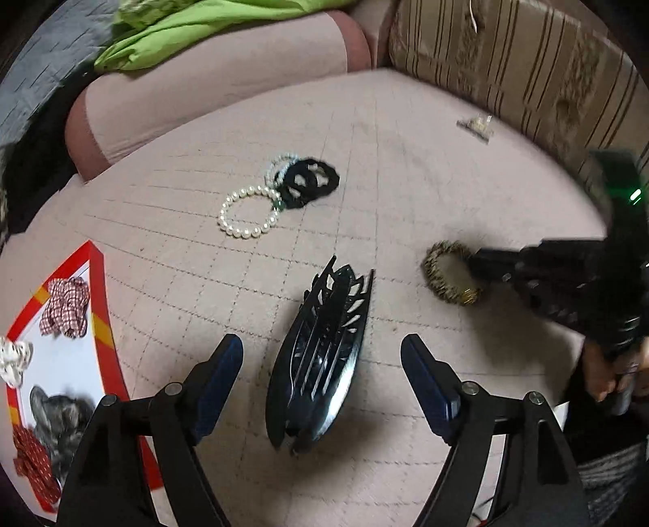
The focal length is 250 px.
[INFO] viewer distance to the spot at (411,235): 21.2 centimetres.
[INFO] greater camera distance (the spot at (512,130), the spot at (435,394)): The spot at (512,130).
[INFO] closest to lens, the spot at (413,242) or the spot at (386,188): The spot at (413,242).
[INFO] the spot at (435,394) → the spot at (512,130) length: 55.0 centimetres.
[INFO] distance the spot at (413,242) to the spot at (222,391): 18.6 centimetres.
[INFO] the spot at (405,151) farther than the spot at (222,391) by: 19.6 centimetres.
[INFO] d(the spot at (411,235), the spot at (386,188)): 6.5 centimetres.
